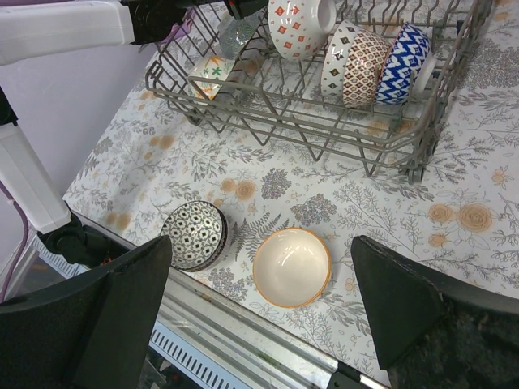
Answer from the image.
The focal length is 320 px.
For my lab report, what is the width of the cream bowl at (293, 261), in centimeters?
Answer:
11.0 centimeters wide.
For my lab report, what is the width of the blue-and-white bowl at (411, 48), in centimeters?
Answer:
4.6 centimeters wide.
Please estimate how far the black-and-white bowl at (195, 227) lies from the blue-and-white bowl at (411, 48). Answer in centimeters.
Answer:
approx 39.9 centimeters
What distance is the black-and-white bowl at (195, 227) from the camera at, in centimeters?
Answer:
Looks like 51.3 centimeters.
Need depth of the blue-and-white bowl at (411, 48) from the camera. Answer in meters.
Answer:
Around 0.405 meters.
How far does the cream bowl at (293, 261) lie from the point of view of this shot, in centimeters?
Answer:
Close to 46.9 centimeters.
